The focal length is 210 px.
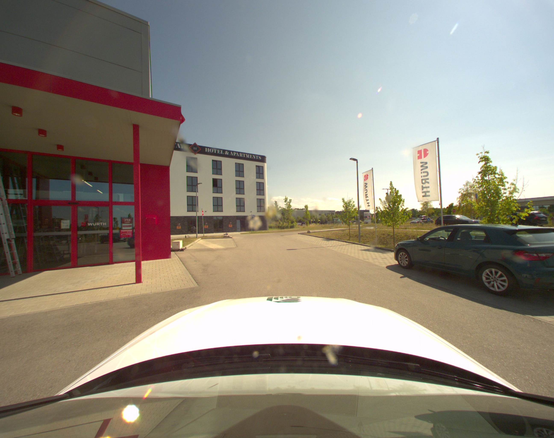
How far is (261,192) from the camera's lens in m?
40.6

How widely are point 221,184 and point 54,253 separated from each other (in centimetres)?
2837

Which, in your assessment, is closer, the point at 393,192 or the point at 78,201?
the point at 78,201

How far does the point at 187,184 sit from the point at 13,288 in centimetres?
3084

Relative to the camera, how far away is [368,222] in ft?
176

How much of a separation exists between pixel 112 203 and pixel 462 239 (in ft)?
37.8

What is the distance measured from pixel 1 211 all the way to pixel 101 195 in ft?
7.85

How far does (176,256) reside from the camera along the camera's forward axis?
373 inches

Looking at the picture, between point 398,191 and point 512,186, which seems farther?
point 398,191

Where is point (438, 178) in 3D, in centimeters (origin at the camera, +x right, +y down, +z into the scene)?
(1027, -250, 1350)

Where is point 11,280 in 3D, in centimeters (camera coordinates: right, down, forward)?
(-773, 176, 594)

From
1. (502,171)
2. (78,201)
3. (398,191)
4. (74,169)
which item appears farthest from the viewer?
(398,191)

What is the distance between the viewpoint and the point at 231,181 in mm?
37105

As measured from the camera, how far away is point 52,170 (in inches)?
354

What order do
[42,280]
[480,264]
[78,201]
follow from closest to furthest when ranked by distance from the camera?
[480,264] < [42,280] < [78,201]

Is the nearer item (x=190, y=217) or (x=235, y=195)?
(x=190, y=217)

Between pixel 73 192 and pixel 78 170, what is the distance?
2529 millimetres

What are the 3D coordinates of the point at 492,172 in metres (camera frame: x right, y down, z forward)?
(10.19, -2.17, 9.98)

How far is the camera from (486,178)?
10.5 meters

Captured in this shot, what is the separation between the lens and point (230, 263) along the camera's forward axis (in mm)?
7712

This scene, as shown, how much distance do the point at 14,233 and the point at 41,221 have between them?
699 millimetres

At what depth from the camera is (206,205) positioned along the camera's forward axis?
3463cm

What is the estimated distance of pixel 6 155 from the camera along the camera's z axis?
7131mm
